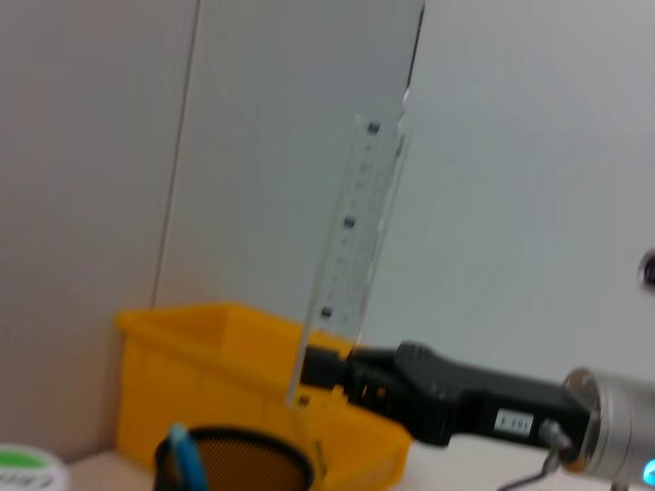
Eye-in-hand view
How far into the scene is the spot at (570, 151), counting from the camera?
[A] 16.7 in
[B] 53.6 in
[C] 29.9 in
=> [C]
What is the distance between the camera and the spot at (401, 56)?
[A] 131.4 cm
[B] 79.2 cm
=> [B]
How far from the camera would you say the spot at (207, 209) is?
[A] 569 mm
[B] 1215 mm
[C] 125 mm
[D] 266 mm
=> [A]
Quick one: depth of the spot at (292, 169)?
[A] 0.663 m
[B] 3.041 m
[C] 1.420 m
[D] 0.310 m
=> [A]
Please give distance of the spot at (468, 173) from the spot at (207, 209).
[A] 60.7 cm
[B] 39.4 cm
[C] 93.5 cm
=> [B]
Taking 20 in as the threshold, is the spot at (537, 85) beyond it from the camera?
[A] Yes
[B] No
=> [A]
